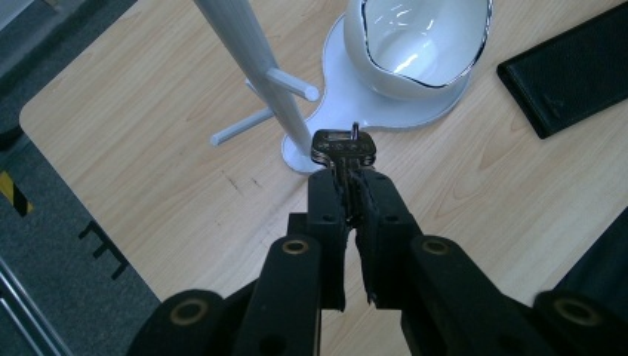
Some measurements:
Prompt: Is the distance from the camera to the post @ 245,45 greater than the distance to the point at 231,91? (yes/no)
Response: No.

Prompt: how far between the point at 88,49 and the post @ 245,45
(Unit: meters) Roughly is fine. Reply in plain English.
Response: It comes to 0.40m.

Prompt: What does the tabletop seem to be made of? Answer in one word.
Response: Wood

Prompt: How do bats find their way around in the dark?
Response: Many bats make high-pitched sounds and listen for the echoes.

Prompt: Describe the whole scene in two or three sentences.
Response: A black gripper reaches over a light wooden table, with its jaws closed near the base of a pale stand with short pegs. A white cup or bowl with a dark rim sits on a white saucer-like plate, and a flat black object lies to the right. Grey carpet is visible beyond the table's edge on the left.

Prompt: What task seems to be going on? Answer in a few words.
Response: Handling items near a pegged stand

